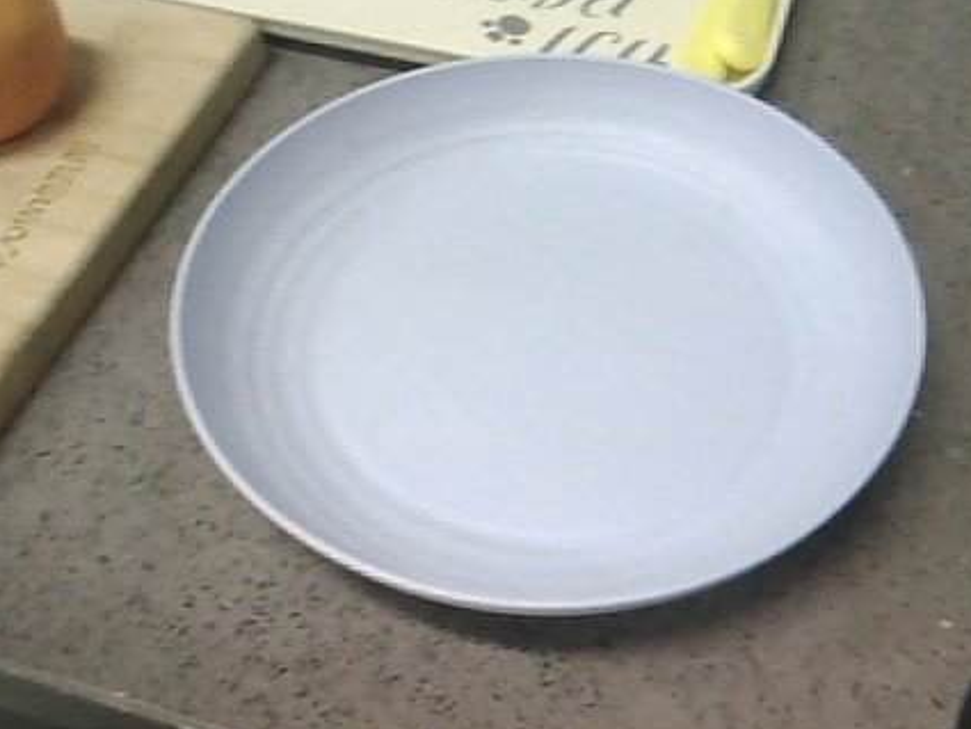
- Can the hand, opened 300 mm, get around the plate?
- yes
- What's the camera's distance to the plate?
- Seen from the camera, the plate lies at a depth of 371 mm.
